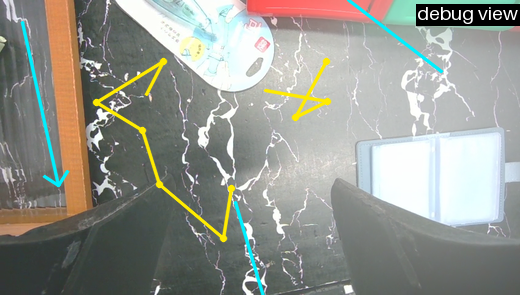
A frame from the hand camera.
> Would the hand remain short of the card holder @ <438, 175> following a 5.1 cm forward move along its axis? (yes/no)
Yes.
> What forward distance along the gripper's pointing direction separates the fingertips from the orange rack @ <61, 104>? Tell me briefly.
9.4 cm.
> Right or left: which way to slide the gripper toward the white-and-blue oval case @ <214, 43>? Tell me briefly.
My answer: left.
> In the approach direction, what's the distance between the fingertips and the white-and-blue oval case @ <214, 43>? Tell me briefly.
Estimated 15.5 cm.
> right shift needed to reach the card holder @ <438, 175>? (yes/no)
Yes.
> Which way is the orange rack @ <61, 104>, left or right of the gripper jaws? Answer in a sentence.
I'm going with left.
